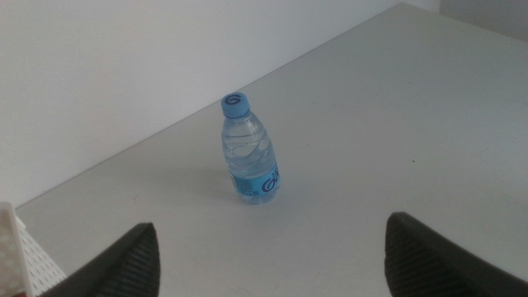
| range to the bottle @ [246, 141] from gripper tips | 33.1 centimetres |
